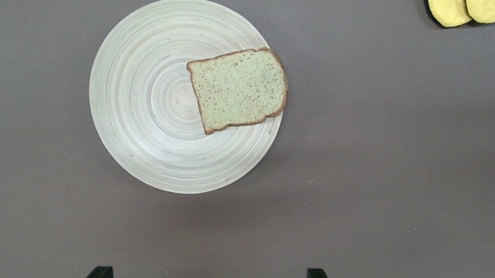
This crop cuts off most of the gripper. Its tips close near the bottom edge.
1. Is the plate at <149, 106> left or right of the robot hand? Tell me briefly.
Confirmed: left.
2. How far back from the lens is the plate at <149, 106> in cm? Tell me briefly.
Around 53.1 cm.
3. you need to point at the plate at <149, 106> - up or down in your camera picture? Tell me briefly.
Up, in the camera frame.
